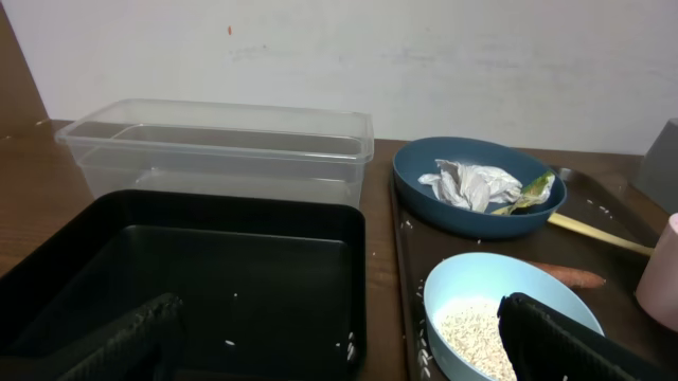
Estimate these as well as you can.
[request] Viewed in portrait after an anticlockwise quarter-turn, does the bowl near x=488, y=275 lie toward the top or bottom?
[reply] Top
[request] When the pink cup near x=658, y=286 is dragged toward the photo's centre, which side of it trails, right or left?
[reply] Right
